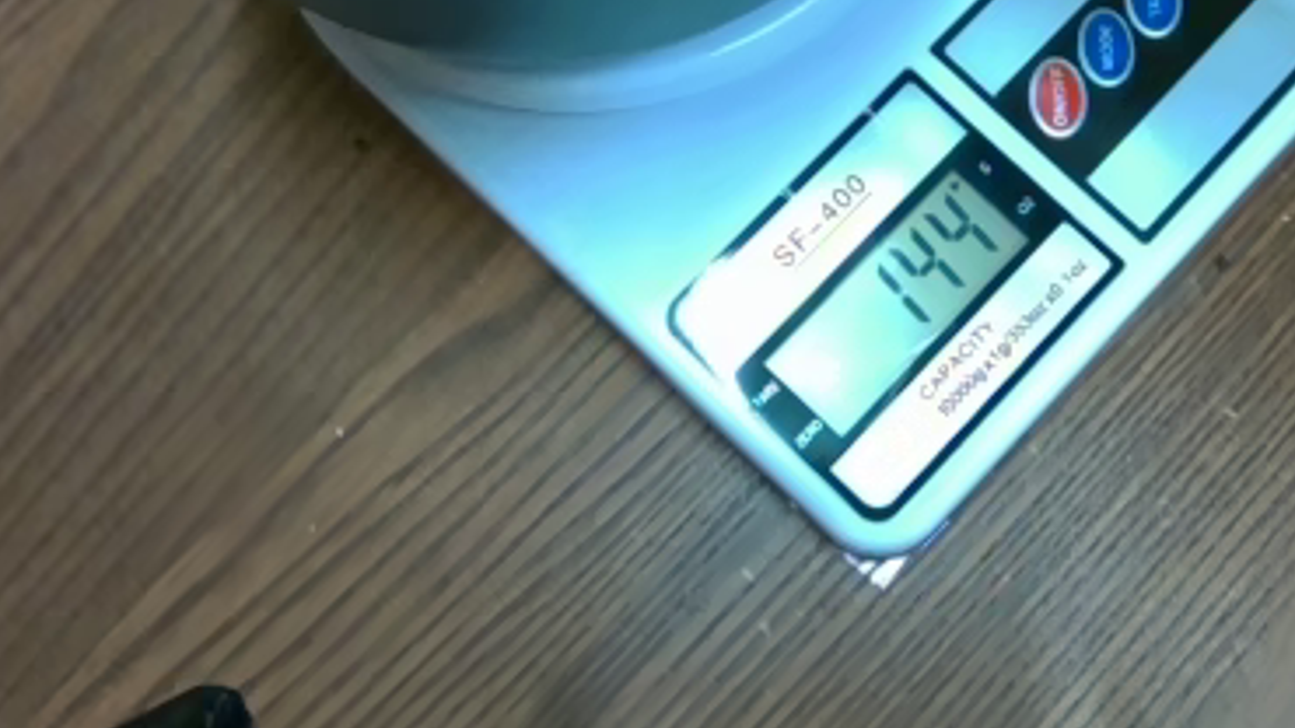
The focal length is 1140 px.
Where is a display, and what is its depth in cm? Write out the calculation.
Pixel: (908, 285)
Edges: (801, 397), (988, 203)
Apparent size = sqrt((988 - 801)^2 + (397 - 203)^2) = 269 px
Physical size: about 5.1 cm
Depth = focal length * physical size / apparent size = 1140 * 5.1 / 269 = 21.6 cm
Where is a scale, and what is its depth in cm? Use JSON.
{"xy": [869, 197], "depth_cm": 21.4}
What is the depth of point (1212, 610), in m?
0.211
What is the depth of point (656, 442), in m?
0.225
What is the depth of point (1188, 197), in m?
0.217
